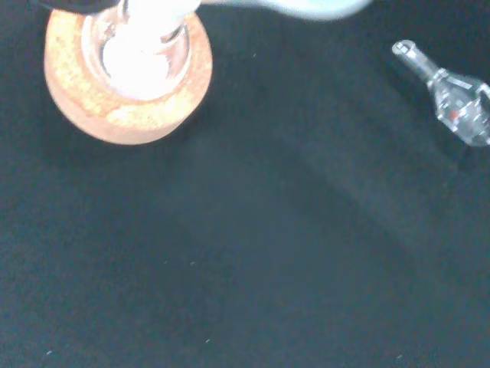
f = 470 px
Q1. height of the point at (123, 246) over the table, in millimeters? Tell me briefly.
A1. Its height is 0 millimetres.

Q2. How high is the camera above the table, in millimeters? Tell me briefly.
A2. It's 246 millimetres up.

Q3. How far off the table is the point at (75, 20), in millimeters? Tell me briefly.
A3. Its height is 29 millimetres.

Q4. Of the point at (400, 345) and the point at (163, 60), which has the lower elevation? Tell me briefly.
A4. It's the point at (400, 345).

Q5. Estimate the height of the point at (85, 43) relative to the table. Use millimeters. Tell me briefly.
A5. It's 30 millimetres up.

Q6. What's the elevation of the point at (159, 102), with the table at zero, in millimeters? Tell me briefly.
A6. It's 28 millimetres up.

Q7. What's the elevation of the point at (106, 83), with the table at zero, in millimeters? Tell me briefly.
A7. It's 29 millimetres up.

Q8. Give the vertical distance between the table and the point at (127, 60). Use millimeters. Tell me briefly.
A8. Its height is 35 millimetres.

